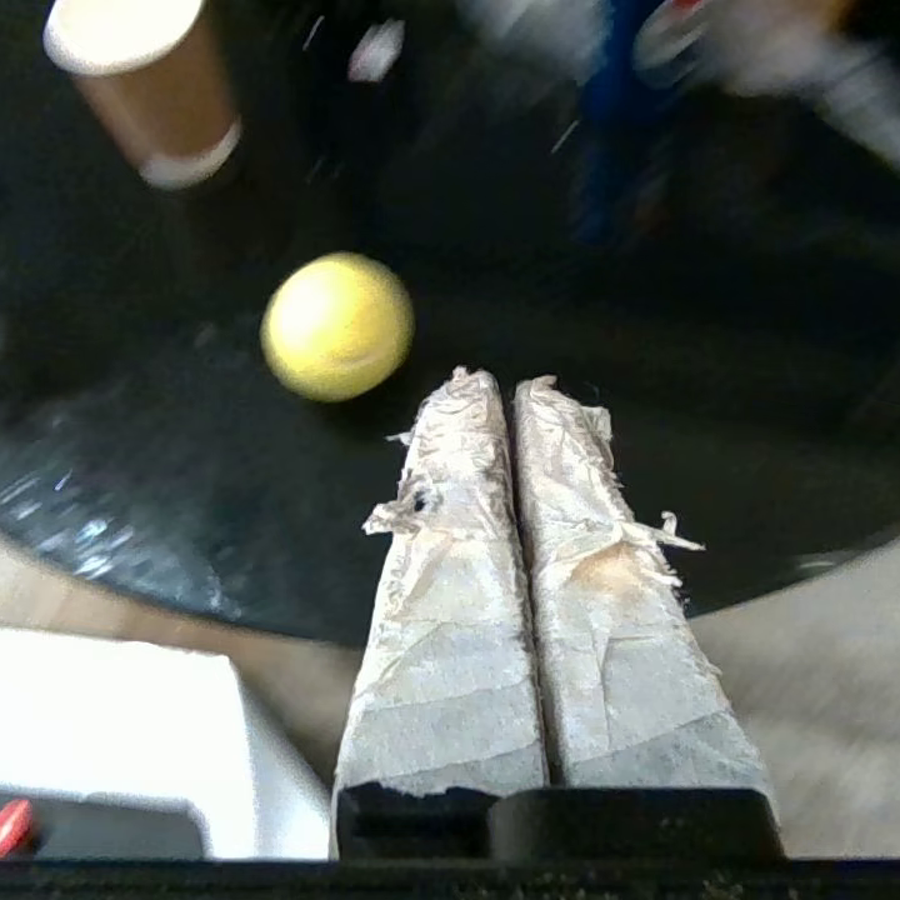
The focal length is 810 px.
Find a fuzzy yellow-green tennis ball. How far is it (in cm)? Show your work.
Pixel: (340, 323)
Opposite edges: (288, 279), (386, 377)
Span in the image = √((386 - 288)² + (377 - 279)²) = 139 px
Physical span ≈ 6.3 cm
Depth = focal length × physical span / span in the image = 810 × 6.3 / 139 = 36.7 cm
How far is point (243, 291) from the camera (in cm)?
44.4
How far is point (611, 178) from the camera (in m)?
0.454
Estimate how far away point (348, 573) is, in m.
0.372
